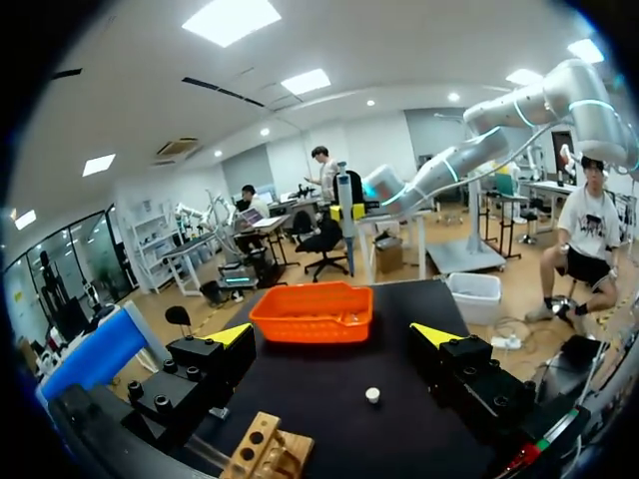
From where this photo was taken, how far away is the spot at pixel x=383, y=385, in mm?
322 millimetres.

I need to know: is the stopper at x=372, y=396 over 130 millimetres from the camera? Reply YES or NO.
YES.

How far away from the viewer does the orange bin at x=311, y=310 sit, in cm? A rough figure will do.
60 centimetres.

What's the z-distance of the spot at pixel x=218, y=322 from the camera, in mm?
1986 millimetres.

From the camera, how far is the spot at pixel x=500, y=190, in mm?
1780 millimetres.

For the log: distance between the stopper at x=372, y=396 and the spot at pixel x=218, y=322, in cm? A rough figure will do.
221 centimetres.

